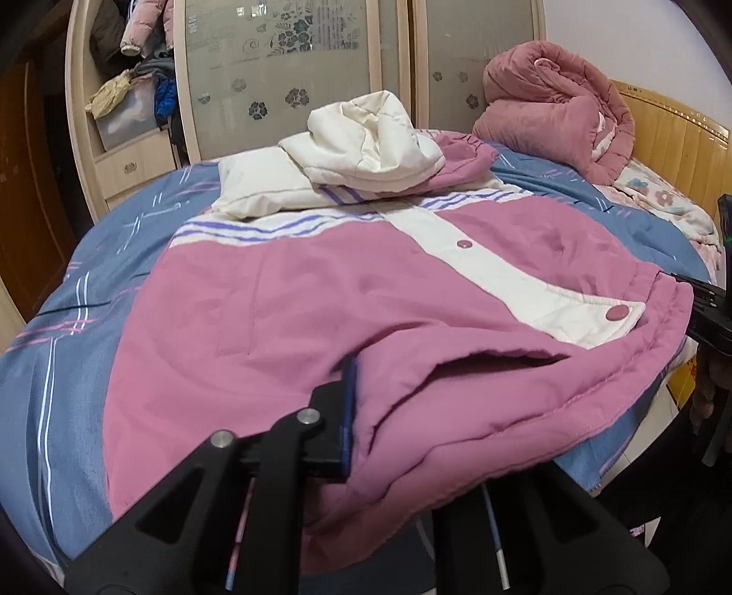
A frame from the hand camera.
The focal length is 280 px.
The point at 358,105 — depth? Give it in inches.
The depth of the point at 358,105 is 15.5 in.

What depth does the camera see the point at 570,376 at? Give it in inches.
The depth of the point at 570,376 is 3.1 in.

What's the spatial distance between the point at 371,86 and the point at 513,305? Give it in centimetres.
In the real scene, the point at 371,86 and the point at 513,305 are separated by 115.2 cm, point to point.

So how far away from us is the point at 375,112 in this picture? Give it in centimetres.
Measured from the camera, the point at 375,112 is 36.9 cm away.

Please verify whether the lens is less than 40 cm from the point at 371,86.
no

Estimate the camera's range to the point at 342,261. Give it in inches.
The z-distance from the camera to the point at 342,261 is 8.2 in.

